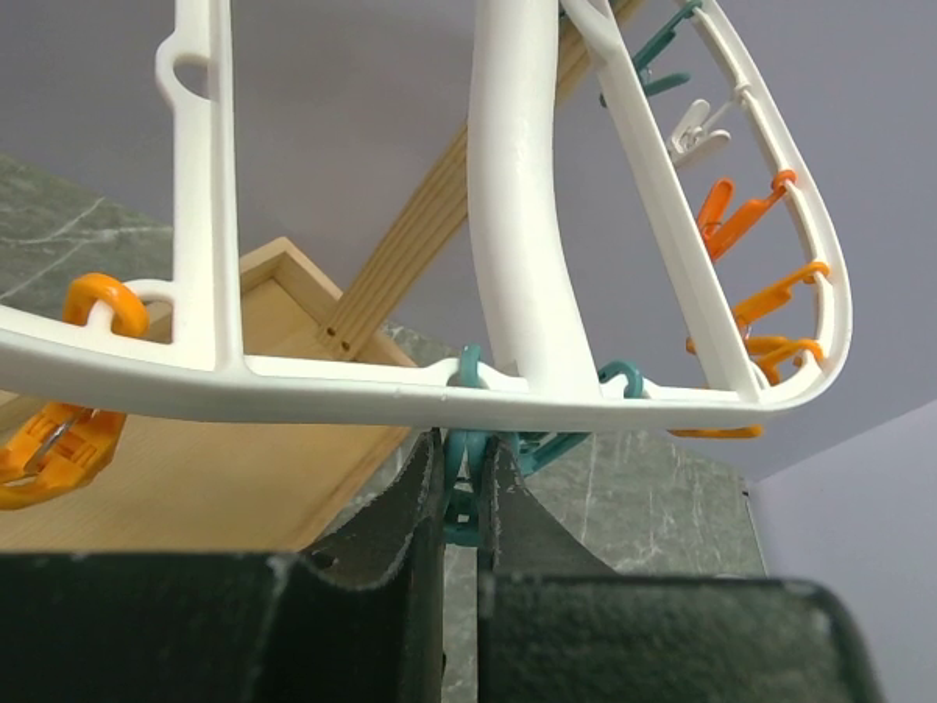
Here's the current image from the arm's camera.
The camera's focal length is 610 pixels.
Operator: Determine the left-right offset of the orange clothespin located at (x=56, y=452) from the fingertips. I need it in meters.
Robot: 0.074 metres left.
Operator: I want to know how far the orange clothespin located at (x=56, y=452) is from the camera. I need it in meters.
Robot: 0.110 metres.
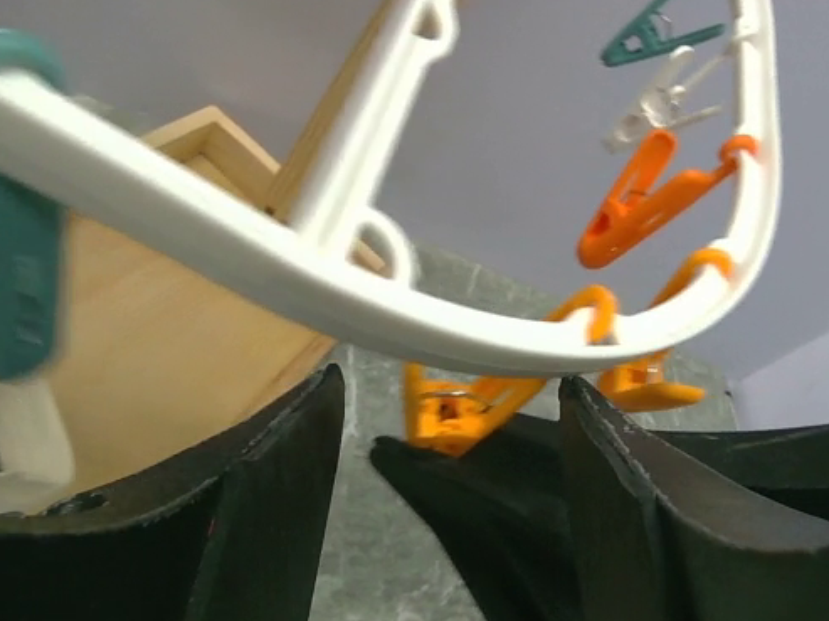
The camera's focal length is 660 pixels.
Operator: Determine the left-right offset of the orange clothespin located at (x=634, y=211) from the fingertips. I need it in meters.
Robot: 0.063 metres right.
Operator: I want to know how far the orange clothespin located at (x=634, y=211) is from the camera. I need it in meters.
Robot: 0.243 metres.
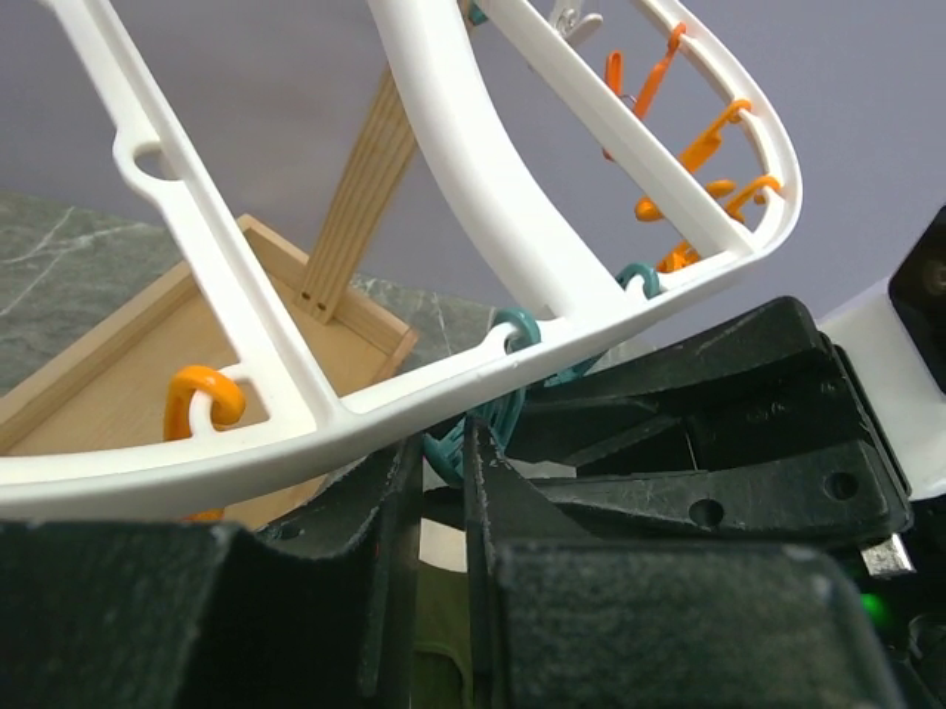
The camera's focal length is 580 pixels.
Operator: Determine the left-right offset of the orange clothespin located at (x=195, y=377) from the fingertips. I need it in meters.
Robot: 0.043 metres left.
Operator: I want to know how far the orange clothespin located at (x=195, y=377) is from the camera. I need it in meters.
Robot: 0.102 metres.
